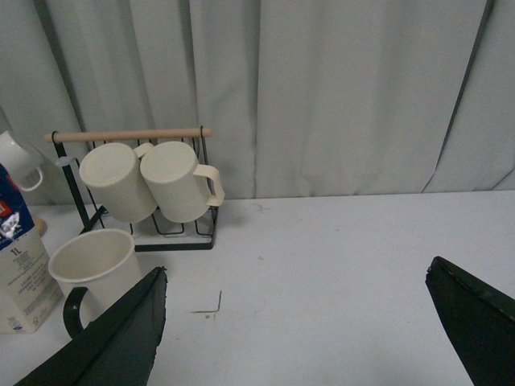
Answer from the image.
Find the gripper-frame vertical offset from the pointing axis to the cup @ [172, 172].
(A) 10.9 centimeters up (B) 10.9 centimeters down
(B)
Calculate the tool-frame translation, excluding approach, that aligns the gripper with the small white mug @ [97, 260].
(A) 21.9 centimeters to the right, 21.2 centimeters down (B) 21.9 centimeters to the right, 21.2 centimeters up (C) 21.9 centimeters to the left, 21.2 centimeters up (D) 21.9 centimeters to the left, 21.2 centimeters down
(D)
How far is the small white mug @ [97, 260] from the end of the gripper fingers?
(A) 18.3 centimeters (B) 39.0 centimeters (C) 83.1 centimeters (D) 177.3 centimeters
(B)
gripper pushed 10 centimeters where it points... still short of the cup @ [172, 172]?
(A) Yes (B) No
(A)
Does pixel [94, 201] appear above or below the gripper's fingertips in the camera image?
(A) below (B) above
(B)
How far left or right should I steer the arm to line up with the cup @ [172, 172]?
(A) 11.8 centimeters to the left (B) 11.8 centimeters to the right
(A)
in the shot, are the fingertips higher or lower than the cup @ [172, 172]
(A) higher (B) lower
(B)
